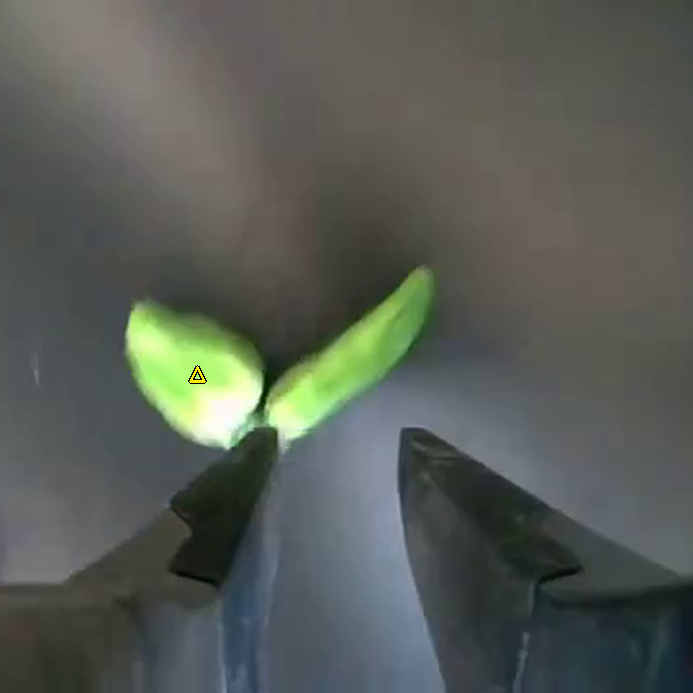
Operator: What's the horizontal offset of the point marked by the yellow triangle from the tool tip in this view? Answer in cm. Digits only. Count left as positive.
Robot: +3
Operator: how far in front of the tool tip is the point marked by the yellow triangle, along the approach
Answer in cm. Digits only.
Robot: 4
